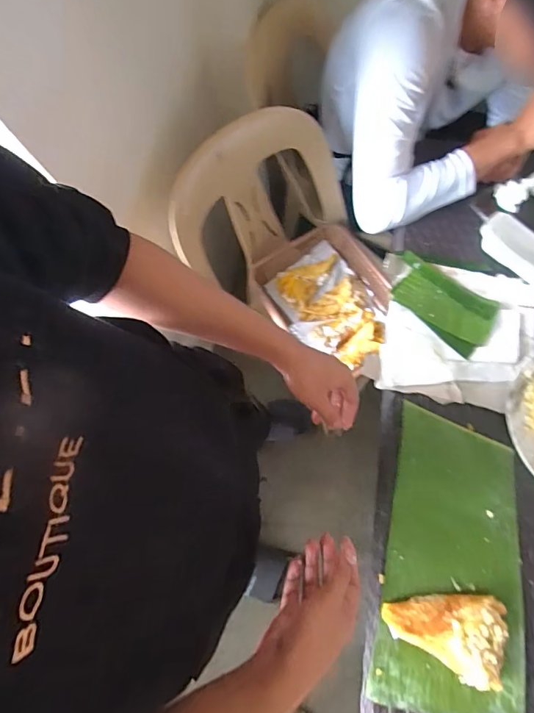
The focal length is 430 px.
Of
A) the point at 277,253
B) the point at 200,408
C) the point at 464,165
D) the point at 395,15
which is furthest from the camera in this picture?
the point at 277,253

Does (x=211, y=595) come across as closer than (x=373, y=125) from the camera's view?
Yes

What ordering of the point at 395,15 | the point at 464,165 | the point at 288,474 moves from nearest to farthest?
the point at 395,15 < the point at 464,165 < the point at 288,474

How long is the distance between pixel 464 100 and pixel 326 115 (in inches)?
10.81

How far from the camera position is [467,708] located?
1.791 feet

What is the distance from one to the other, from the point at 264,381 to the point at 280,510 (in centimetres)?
34.7

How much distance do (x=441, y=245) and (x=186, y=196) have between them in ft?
1.505

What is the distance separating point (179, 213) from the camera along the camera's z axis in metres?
0.780

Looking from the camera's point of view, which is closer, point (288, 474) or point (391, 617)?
point (391, 617)

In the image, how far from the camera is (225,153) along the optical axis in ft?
2.416

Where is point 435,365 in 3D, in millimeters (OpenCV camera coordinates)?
(252, 9, 623)

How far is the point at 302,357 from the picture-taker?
48.5 cm

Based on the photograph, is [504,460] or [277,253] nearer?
[504,460]

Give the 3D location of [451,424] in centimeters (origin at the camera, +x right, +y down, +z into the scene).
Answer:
(26.3, 9.0, 60.7)

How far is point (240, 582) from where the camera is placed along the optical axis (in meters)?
0.439

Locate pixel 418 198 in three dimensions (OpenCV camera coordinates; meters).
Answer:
(0.243, -0.254, 0.630)

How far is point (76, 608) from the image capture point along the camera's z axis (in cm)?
36.4

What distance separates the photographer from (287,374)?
0.489m

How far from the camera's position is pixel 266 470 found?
4.200 ft

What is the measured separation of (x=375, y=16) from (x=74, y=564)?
707 millimetres

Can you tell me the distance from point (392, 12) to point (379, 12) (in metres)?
0.022

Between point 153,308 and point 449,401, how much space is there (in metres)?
0.428

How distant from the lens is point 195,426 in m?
0.406
